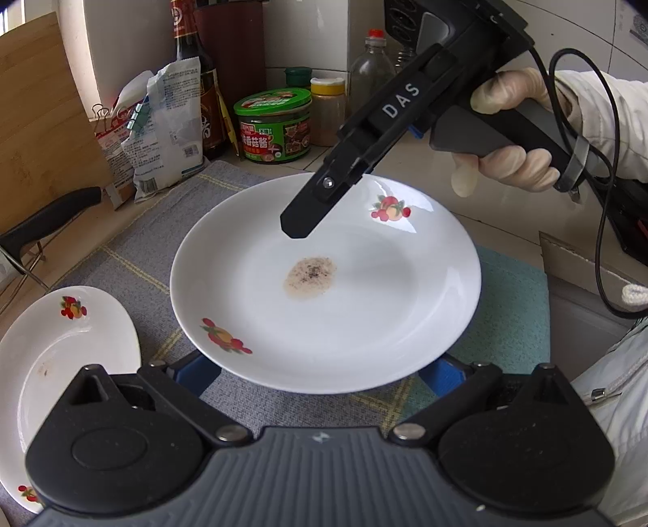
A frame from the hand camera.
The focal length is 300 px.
The surface at (216,297) is at a depth of 0.165 m.
In this photo, of the surface at (494,328) and the surface at (277,319), the more distant one is the surface at (494,328).
In camera coordinates, the surface at (320,266) has a depth of 0.198 m.
Between the surface at (425,256) and the surface at (216,297), the distance is 0.129 m.
The camera's distance to the surface at (425,256) comes out to 0.185 m.
Comparing the surface at (255,155) with the surface at (484,396), the object at greater depth is the surface at (255,155).
